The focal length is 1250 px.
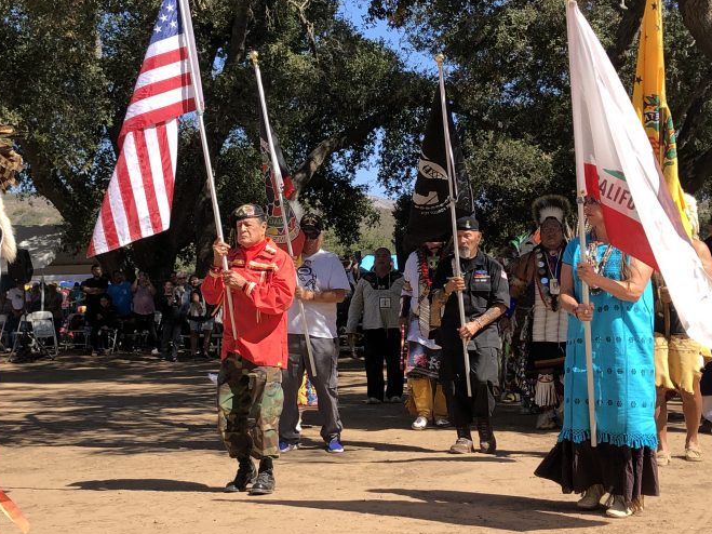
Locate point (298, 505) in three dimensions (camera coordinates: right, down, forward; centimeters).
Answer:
(-36, 151, 789)

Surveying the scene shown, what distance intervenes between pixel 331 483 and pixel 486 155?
2372 centimetres

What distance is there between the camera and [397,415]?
43.9 ft

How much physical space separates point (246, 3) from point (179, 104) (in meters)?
18.7

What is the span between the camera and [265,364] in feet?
26.3

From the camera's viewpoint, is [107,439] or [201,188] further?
[201,188]

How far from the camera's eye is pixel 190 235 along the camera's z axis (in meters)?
30.1

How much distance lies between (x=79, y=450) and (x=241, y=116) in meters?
15.4

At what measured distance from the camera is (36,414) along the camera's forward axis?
46.4ft

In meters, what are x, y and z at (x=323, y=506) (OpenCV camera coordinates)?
(-0.20, 1.51, 7.86)

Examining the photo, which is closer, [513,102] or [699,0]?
[699,0]

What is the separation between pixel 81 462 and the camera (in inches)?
402

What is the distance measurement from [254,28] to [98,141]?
4.30 metres

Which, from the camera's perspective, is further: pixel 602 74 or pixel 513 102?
pixel 513 102

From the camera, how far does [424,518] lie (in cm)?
747

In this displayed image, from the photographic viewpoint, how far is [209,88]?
25.8m

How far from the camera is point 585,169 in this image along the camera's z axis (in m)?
7.43

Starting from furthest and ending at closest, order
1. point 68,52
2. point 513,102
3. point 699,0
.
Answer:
point 513,102
point 68,52
point 699,0

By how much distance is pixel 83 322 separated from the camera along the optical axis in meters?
25.5

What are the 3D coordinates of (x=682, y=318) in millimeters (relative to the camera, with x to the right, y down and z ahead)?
(1700, 268, 6597)

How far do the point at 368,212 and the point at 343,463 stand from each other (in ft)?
78.2

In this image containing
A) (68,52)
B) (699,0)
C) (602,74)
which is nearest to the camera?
(602,74)

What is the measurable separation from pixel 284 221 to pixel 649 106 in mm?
3208
